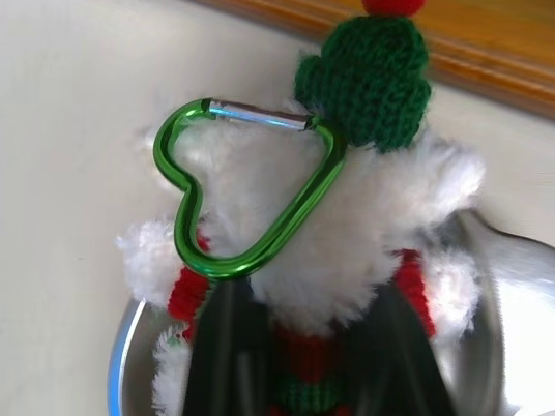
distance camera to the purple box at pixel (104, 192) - not in the image
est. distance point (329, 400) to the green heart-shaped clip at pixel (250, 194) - 0.042 m
